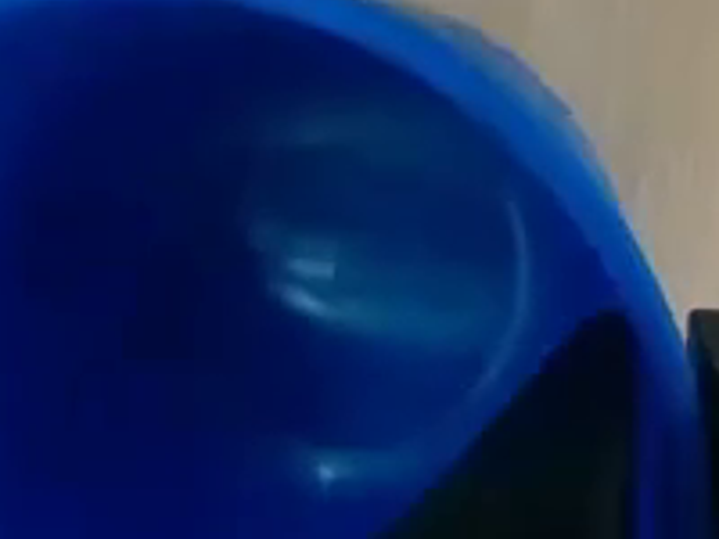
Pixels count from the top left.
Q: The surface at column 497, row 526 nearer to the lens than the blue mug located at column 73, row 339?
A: yes
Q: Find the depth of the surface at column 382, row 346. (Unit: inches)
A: about 5.8 inches
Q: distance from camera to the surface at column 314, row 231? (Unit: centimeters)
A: about 14.3 centimeters
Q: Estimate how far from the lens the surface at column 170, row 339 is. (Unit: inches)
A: about 5.7 inches
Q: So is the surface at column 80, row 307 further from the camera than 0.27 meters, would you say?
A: no
